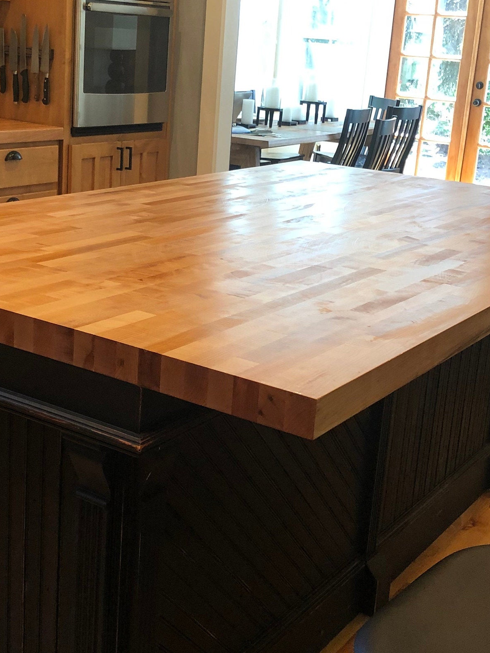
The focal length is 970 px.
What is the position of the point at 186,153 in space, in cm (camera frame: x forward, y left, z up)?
(476, 29, 85)

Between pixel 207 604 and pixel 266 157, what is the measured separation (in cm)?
555

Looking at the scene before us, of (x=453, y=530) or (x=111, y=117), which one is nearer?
(x=453, y=530)

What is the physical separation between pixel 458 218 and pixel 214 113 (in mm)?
2431

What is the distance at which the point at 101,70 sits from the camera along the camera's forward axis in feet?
14.0

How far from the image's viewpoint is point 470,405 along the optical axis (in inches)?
110

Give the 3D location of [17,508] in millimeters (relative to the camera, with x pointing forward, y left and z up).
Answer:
(1595, 375, -300)

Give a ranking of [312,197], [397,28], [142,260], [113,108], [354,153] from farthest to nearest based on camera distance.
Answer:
[397,28] > [354,153] > [113,108] > [312,197] > [142,260]

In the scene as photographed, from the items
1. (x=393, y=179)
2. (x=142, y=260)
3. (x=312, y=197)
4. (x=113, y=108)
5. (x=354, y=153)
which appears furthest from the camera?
(x=354, y=153)

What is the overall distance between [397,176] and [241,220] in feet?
3.77

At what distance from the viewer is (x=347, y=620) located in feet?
7.49

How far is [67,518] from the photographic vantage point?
1537 millimetres

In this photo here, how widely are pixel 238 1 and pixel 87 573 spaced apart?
367 cm

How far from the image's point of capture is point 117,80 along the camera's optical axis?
4362mm

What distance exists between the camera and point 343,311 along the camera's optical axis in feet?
4.80

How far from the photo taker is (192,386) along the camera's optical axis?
118 cm

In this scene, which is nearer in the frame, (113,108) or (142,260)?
(142,260)

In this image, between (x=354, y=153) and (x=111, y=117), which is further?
(x=354, y=153)

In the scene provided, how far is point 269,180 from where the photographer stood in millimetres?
2820

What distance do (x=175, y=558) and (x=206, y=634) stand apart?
8.2 inches

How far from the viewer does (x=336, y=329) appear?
4.48 ft

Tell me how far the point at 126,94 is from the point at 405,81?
5.15 metres

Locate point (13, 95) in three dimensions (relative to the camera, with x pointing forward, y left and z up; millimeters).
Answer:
(4272, 1027, 1024)
